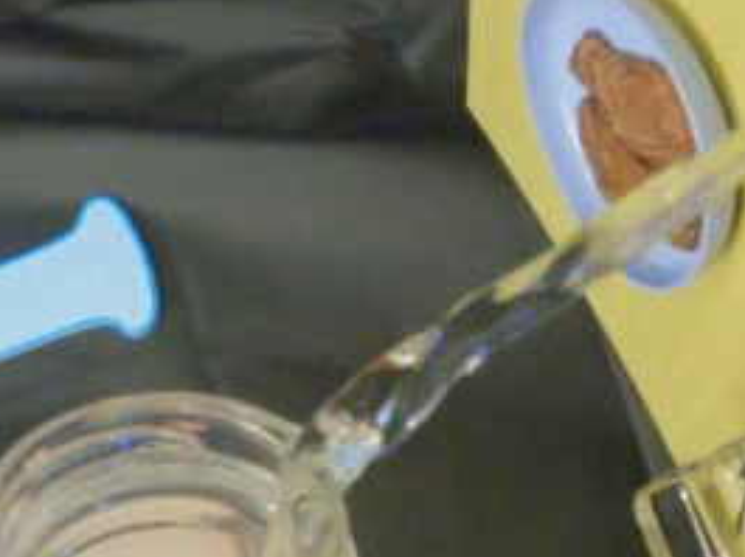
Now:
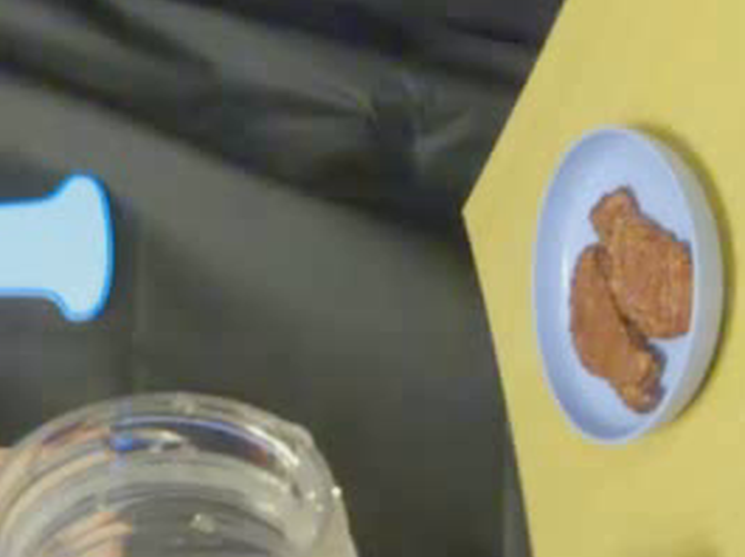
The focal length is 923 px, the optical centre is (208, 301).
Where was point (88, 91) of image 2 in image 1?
[74, 115]
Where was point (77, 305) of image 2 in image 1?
[134, 321]
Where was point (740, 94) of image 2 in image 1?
out of view
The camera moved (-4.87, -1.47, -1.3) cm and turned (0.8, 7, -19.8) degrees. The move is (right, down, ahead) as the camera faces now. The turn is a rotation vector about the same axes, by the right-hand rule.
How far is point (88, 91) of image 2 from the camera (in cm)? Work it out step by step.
Same point in image 1: (74, 115)
Lens distortion: too large to triangulate
Depth ≈ 101.7 cm
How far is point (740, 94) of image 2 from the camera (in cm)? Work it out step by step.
Same point in image 1: out of view, so can't triangulate
Depth ≈ 41.1 cm
